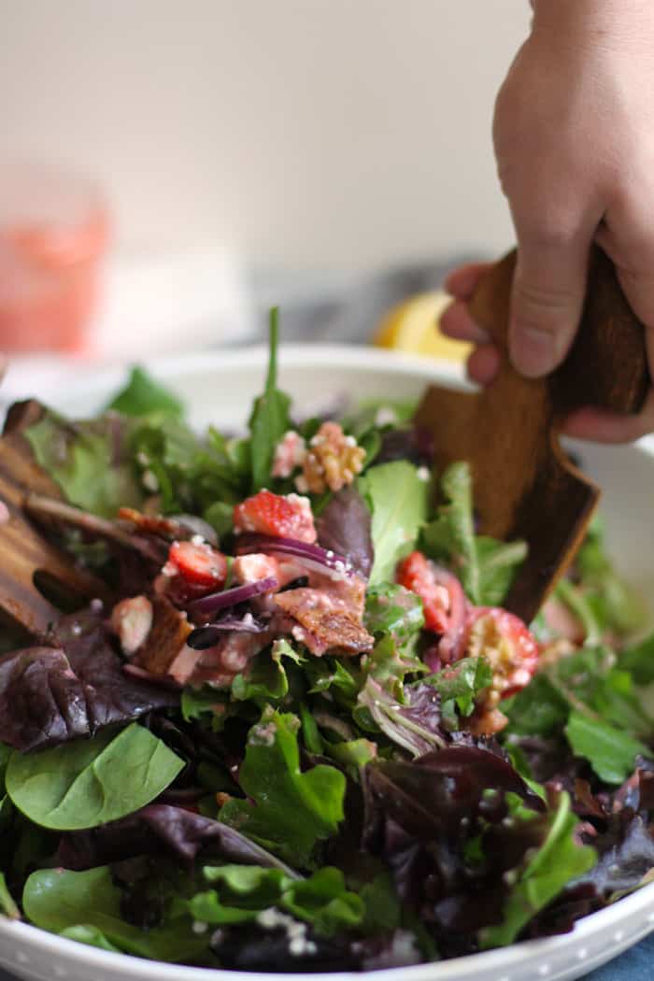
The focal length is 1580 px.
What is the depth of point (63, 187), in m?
0.942
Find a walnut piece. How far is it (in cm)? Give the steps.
Pixel: (331, 460)
Edge pixels: (305, 492), (349, 435)
Size in pixels = √((349 − 305)² + (492 − 435)²) = 72 px
True size ≈ 2.4 cm
Distance = focal length × true size / size in pixels = 1580 × 2.4 / 72 = 52.7 cm
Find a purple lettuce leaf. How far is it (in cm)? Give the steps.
Pixel: (163, 841)
Edge pixels: (61, 839), (296, 874)
Size in pixels = √((296 − 61)² + (874 − 839)²) = 238 px
True size ≈ 6.8 cm
Distance = focal length × true size / size in pixels = 1580 × 6.8 / 238 = 45.1 cm
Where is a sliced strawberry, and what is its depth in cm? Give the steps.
Pixel: (501, 647)
Edge pixels: (477, 606), (523, 687)
Size in pixels = √((523 − 477)² + (687 − 606)²) = 93 px
True size ≈ 3.0 cm
Distance = focal length × true size / size in pixels = 1580 × 3.0 / 93 = 51.0 cm
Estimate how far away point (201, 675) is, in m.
0.480
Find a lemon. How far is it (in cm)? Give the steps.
Pixel: (419, 329)
Edge pixels: (383, 318), (471, 345)
Size in pixels = √((471 − 383)² + (345 − 318)²) = 92 px
True size ≈ 4.7 cm
Distance = focal length × true size / size in pixels = 1580 × 4.7 / 92 = 80.7 cm
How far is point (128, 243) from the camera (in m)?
1.024
